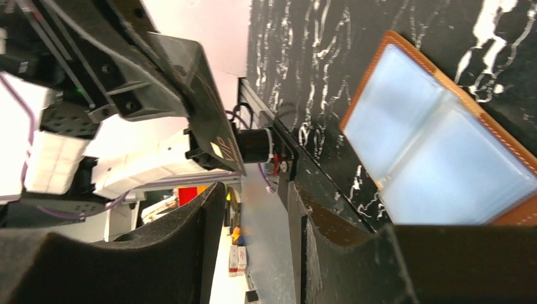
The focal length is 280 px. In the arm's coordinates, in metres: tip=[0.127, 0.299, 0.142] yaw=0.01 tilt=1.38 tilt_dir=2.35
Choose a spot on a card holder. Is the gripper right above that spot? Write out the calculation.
Card holder: pixel (450, 167)
Where the gripper would land: (425, 175)
Error right in the image ≈ 0.018 m
Error up in the image ≈ 0.009 m
Image right, in the arm's axes = (cos(yaw), sin(yaw)) = (cos(0.01), sin(0.01)) = (1.000, 0.010)
Image up, in the arm's axes = (-sin(yaw), cos(yaw)) = (-0.010, 1.000)
Move = error right · image right + error up · image up = 0.018 · (1.000, 0.010) + 0.009 · (-0.010, 1.000) = (0.018, 0.009) m
Target = tip + move = (0.127, 0.299) + (0.018, 0.009) = (0.145, 0.308) m
Length of the move = √(0.018² + 0.009²) = 0.02012 m
Lined up (within 0.02 m)? 0.02012 ≥ 0.02, so no
